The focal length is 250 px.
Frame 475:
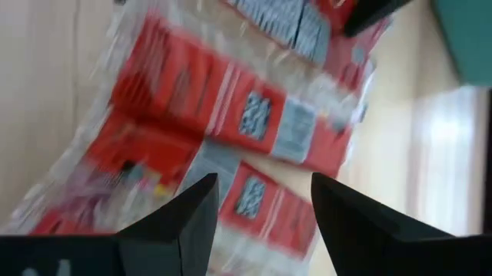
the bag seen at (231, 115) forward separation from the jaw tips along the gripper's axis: 29 mm
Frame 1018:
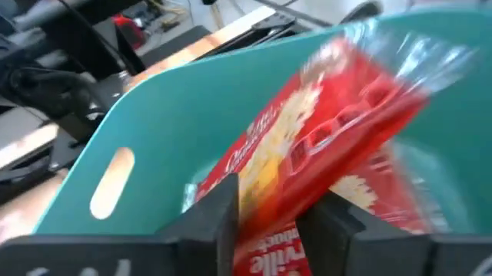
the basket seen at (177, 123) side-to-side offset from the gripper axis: left 79 mm
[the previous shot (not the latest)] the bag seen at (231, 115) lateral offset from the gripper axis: left 18 mm
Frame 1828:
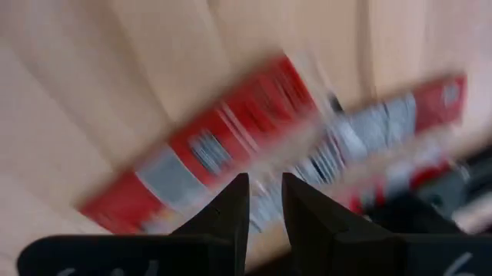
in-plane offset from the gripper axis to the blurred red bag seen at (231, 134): left 19 mm; up 6 mm
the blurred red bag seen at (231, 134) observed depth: 148 mm
